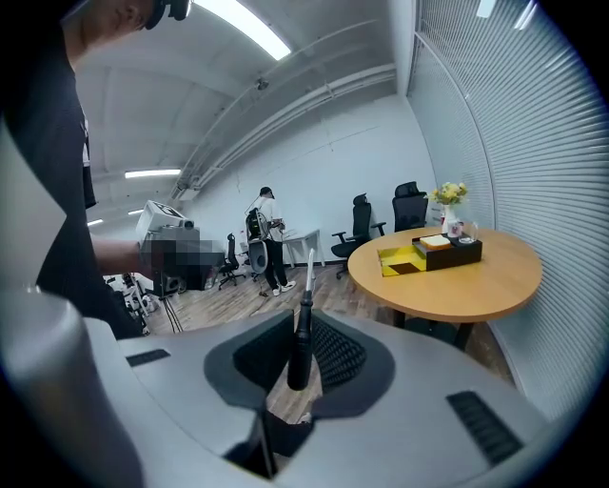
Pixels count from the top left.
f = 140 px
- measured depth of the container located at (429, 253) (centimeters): 44
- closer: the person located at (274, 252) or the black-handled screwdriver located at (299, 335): black-handled screwdriver
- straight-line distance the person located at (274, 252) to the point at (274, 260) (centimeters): 13
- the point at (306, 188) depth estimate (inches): 101
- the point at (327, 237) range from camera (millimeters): 2637
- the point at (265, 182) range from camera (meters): 2.96
